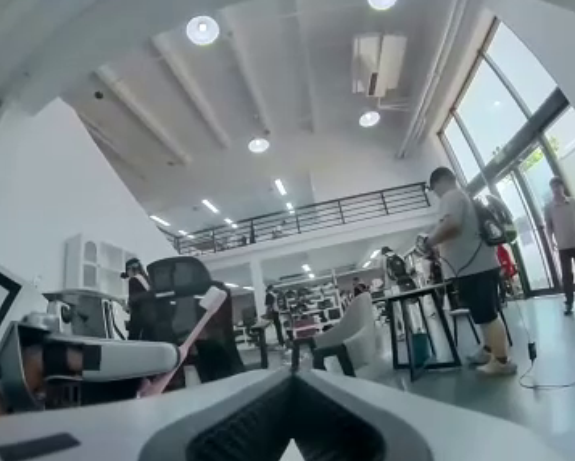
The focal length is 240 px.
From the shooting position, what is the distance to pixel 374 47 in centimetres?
395.6

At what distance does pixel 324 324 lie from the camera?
5.872 meters

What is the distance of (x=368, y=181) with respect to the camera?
22.550 ft

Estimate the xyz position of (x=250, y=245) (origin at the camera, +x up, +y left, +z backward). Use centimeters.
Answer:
(-41.7, 102.6, -666.5)

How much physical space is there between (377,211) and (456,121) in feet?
9.927

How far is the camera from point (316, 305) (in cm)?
599.2

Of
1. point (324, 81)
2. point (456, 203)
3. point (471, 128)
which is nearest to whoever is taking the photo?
point (456, 203)

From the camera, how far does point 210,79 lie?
541.9 centimetres

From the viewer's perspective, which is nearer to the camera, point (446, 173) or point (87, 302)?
point (87, 302)

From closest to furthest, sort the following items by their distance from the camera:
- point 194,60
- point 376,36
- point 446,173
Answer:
point 446,173 < point 376,36 < point 194,60

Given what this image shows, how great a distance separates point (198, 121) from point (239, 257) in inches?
157.60

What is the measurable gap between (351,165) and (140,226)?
233.55 inches

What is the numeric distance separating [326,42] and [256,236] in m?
5.283

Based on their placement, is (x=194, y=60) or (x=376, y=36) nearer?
(x=376, y=36)

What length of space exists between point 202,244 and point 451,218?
7199 millimetres

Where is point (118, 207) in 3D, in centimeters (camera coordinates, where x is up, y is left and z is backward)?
(38.0, 251.0, -324.3)

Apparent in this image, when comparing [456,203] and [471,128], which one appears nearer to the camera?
[456,203]

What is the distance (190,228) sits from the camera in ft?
33.417

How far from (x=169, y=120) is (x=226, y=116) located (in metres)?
1.562

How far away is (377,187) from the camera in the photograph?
674.5 centimetres

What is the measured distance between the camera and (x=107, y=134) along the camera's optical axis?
5686 millimetres

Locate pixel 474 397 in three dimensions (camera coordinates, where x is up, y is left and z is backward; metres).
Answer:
(-1.014, -1.153, -1.059)

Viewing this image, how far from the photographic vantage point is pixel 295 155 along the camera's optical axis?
783.4cm
